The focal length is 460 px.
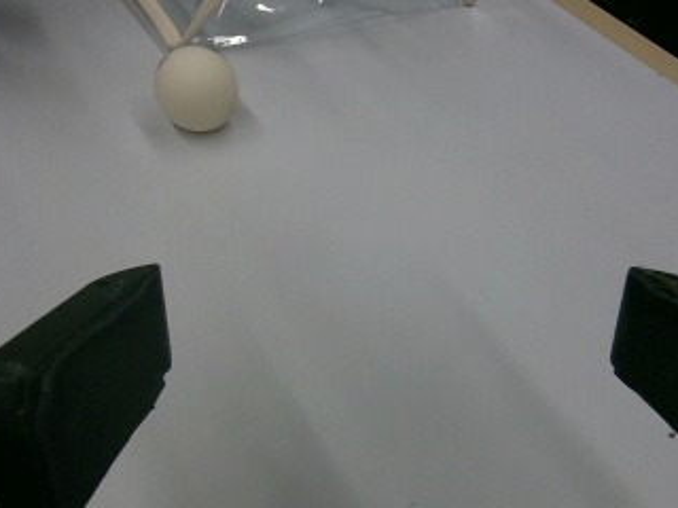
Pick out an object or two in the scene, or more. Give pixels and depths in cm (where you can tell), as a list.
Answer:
- ball (198, 87): 21.3 cm
- bag (306, 17)

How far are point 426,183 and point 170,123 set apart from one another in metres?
0.136

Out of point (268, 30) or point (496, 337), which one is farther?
point (268, 30)

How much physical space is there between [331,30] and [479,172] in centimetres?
15.0

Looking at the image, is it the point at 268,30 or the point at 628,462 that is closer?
the point at 628,462

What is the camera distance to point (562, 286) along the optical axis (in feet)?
0.699

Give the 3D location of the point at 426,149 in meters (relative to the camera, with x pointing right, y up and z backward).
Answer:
(0.049, 0.059, -0.256)

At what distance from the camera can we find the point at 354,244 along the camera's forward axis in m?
0.210

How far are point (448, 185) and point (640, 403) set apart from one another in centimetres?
13.1

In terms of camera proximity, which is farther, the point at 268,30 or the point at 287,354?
the point at 268,30

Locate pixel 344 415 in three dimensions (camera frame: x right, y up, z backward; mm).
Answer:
(2, -58, -164)

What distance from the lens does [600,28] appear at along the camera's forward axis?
16.64 inches

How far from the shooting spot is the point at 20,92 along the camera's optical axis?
9.32 inches

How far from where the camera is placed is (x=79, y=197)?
20.3cm

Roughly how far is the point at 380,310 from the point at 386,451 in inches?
2.20

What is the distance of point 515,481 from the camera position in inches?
6.27

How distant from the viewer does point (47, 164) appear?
212 mm

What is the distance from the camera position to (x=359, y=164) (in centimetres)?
24.1
